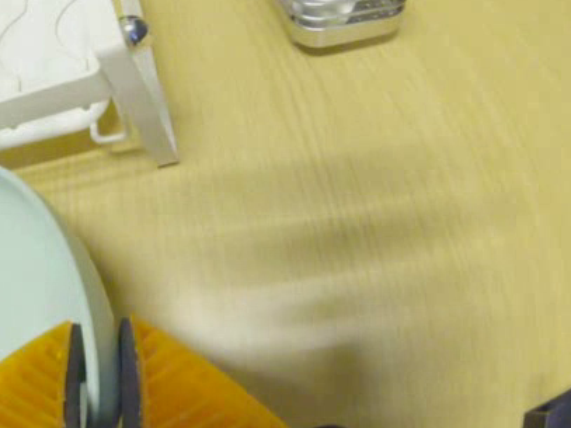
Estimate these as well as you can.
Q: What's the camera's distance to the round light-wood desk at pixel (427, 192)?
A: Maybe 203mm.
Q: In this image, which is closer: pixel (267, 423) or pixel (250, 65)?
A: Pixel (267, 423) is the nearer one.
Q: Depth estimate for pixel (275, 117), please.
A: It's roughly 219mm from the lens.
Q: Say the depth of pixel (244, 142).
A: 212mm.
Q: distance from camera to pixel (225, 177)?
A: It's 204mm away.
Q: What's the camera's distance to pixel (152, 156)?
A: Its depth is about 194mm.
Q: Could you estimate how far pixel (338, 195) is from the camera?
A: The camera is 202mm from pixel (338, 195).
